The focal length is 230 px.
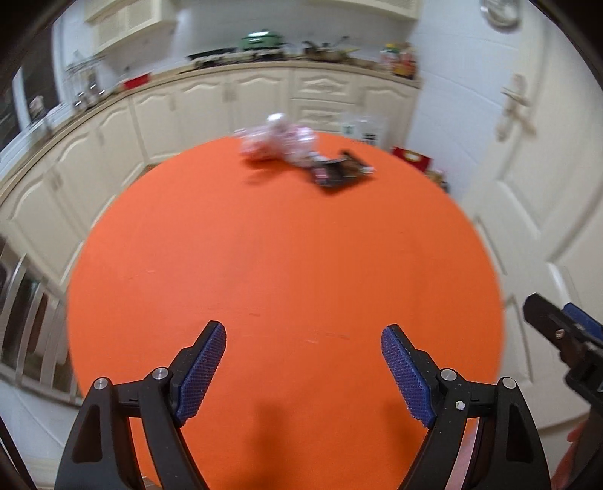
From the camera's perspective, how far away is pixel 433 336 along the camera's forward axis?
0.225 metres

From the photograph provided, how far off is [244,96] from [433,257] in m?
1.525

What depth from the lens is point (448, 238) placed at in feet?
1.050

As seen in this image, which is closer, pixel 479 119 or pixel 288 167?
pixel 288 167

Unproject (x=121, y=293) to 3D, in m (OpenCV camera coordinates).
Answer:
(-0.226, 0.047, 0.228)

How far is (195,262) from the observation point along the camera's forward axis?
265 millimetres

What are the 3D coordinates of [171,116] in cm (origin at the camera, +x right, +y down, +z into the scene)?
(-93.7, -98.9, 128.1)

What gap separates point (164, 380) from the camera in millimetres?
69

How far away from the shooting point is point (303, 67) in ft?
3.704

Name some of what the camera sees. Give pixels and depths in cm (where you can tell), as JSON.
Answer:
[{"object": "round orange table", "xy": [282, 264], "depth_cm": 27.6}, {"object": "crumpled pink-white plastic wrapper", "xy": [276, 139]}, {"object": "flat dark wrapper", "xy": [339, 170], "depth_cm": 36.4}]

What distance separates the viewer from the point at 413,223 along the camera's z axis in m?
0.332

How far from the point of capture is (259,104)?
4.293ft

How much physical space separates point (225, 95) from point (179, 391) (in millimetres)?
1669

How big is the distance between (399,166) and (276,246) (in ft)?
1.082

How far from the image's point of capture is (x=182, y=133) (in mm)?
1411

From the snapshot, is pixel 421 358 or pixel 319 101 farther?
pixel 319 101

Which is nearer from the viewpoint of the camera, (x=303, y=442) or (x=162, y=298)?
(x=303, y=442)

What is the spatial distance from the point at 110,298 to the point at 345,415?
11.69 inches
